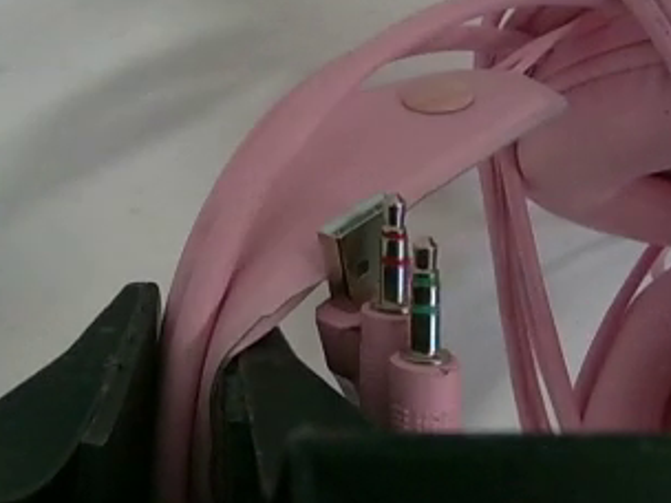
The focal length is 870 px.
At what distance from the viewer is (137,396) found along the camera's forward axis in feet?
0.338

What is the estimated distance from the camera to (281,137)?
124mm

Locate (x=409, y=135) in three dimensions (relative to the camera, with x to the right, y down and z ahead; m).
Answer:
(0.011, -0.017, 0.131)

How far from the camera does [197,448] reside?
0.108 metres

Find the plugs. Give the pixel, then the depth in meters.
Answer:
[396, 309], 0.120 meters

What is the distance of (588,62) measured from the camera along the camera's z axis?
0.502ft

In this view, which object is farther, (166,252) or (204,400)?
(166,252)

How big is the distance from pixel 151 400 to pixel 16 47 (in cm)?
16.0

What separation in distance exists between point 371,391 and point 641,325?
8.1 cm

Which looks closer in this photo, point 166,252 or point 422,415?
point 422,415

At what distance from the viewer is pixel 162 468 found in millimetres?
107

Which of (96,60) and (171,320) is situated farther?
(96,60)

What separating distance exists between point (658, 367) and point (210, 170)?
0.146m

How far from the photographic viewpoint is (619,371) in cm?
18.5

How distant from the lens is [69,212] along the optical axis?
255 millimetres

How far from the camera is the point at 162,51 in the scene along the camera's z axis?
0.835 feet

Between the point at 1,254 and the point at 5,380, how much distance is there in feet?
0.134

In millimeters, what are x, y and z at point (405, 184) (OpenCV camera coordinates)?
(10, -10, 126)
